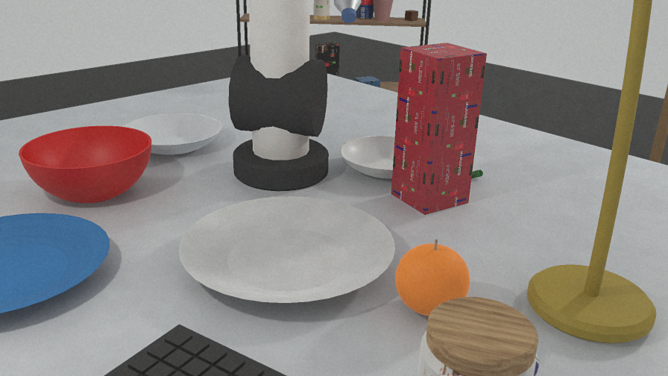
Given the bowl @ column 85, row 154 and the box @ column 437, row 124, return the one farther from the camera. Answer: The bowl.
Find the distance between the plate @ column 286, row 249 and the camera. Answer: 675 millimeters.
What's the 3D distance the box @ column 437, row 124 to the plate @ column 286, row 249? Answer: 229 millimeters.
